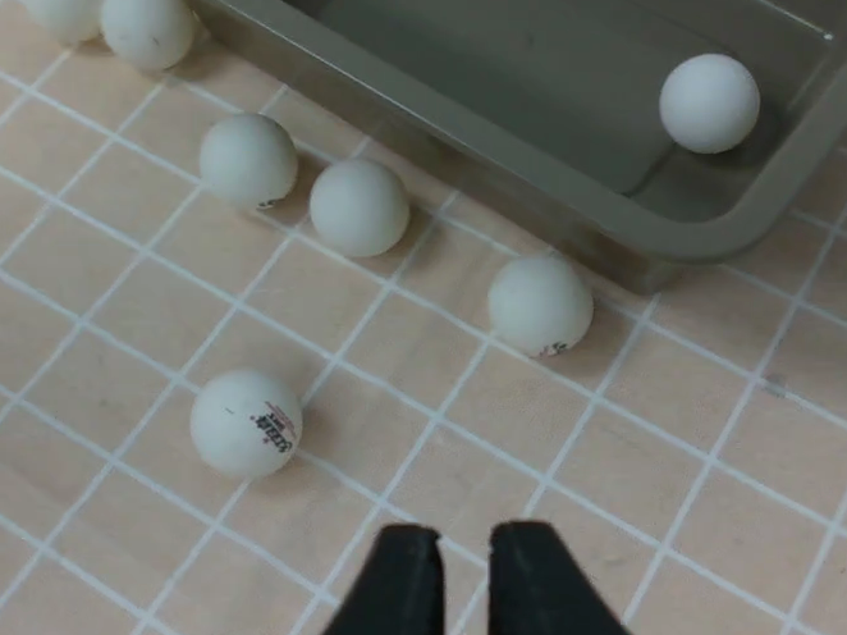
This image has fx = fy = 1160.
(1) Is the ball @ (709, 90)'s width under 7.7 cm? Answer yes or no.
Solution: yes
